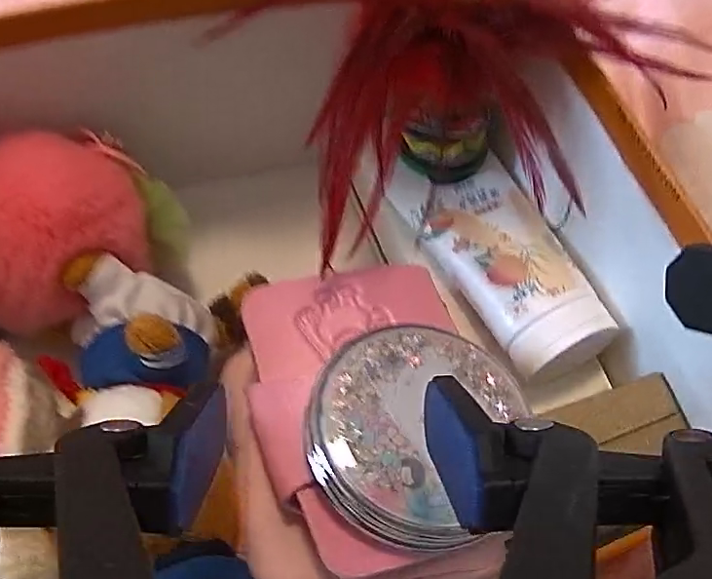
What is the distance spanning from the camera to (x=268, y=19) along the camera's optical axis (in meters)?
0.260

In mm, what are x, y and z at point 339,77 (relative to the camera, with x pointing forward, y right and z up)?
(229, -5, 69)

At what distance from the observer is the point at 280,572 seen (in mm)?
208

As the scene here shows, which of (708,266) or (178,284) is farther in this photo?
(178,284)

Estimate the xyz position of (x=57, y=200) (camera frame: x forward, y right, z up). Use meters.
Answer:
(0.237, -0.104, 0.030)

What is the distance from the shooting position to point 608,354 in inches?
10.83

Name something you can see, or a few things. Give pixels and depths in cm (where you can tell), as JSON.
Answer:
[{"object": "pink snap wallet", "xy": [327, 323], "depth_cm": 24.1}, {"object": "white cream tube", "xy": [507, 274], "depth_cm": 26.7}, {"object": "round glittery compact mirror", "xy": [395, 440]}, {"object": "pink plush ball", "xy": [45, 235], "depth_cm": 23.4}, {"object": "red feather shuttlecock", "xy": [454, 11], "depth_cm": 24.1}]

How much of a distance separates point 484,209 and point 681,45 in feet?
0.505

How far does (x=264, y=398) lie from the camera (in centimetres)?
22.3

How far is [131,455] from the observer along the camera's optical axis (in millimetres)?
99

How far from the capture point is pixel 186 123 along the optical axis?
0.963 ft

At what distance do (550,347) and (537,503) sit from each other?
0.575 feet

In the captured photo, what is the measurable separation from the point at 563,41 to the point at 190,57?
0.462 ft

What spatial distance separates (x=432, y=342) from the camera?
9.11 inches

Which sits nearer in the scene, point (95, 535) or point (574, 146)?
point (95, 535)

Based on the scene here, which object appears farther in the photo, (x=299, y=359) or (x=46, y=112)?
(x=46, y=112)

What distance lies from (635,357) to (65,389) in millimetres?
207

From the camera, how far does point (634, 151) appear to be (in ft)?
0.782
